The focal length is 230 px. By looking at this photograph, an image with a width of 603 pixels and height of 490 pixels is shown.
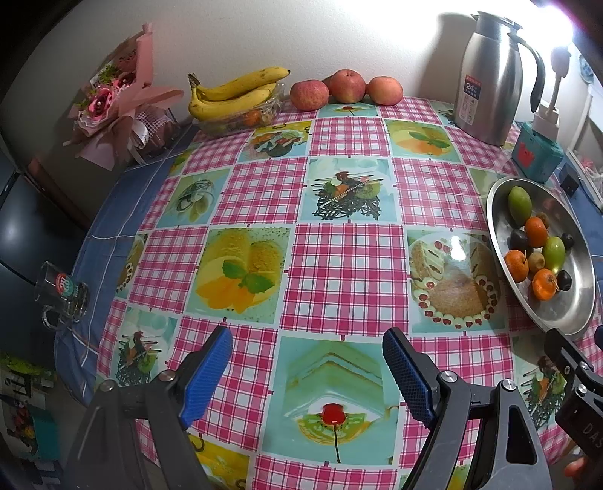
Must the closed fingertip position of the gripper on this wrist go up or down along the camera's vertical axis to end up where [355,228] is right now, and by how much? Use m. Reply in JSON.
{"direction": "up", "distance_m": 0.076}

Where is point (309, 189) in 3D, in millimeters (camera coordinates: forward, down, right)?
(292, -100, 5)

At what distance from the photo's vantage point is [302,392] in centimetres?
18.4

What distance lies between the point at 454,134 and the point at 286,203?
331 millimetres

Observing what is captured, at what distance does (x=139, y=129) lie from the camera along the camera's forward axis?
13.09 inches

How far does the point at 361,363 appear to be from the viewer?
18.9 centimetres

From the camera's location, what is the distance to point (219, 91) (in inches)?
13.72

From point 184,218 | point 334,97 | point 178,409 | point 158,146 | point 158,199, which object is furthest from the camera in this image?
point 158,146

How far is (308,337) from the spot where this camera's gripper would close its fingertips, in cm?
8.4

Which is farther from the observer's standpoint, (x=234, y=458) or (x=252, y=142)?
(x=252, y=142)

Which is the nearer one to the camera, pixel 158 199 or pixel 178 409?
pixel 178 409

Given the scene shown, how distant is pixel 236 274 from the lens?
0.253 meters

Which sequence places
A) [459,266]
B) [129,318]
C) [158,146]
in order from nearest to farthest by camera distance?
[459,266] < [129,318] < [158,146]

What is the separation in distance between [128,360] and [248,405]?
0.186 meters

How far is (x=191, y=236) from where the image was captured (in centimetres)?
29.3

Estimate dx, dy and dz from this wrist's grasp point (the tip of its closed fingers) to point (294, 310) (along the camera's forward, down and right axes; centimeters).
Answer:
(9.3, 0.9, -1.1)

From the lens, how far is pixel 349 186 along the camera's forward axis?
282 millimetres

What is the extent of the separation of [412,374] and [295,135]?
38.7 centimetres

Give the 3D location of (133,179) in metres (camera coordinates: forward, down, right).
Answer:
(0.432, -0.216, -0.429)

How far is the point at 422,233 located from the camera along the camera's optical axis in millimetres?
234

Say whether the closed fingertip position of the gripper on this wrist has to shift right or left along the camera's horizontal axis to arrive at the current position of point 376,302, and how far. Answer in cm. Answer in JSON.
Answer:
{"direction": "right", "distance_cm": 6.8}

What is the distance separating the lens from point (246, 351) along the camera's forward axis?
0.211 m

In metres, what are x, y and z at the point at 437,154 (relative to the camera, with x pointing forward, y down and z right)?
(0.284, -0.170, 0.203)

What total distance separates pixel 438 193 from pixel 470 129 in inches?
8.40

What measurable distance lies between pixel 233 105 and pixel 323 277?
0.368 metres

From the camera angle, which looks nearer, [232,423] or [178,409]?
[178,409]

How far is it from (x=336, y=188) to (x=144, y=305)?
0.995 ft
